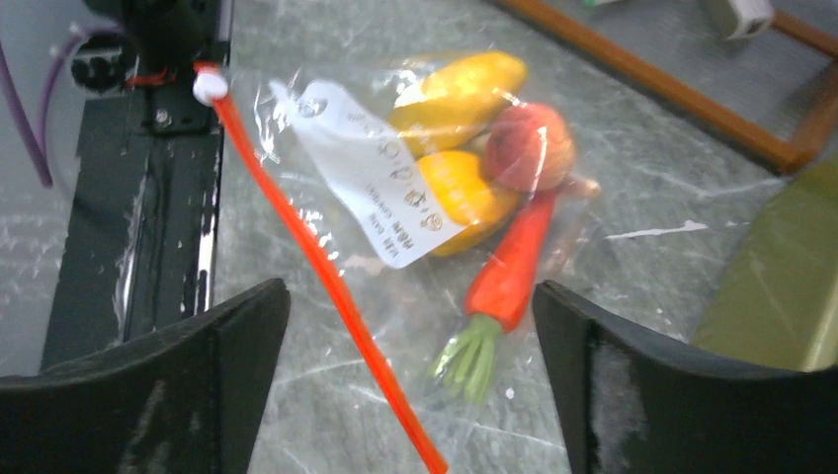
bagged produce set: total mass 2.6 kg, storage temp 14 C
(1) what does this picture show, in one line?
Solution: A gripper's view of a clear zip bag of fake-looking fruit and veg, including a carrot, on a worn grey surface.
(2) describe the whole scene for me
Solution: A clear zip bag with a red-orange seal lies on a scuffed grey surface, holding what look like toy produce pieces and a white printed label. Two dark gripper fingers reach in from the bottom, and a black mechanical part with a purple cable is at the left. A brown frame is at the top right, with an olive-green object below it at the right edge.
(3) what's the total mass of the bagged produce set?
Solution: 2.6 kg
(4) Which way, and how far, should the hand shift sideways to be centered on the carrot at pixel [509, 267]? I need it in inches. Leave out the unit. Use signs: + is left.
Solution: -2.5
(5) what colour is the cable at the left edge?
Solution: purple
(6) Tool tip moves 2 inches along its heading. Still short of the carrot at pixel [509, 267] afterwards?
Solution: Yep.
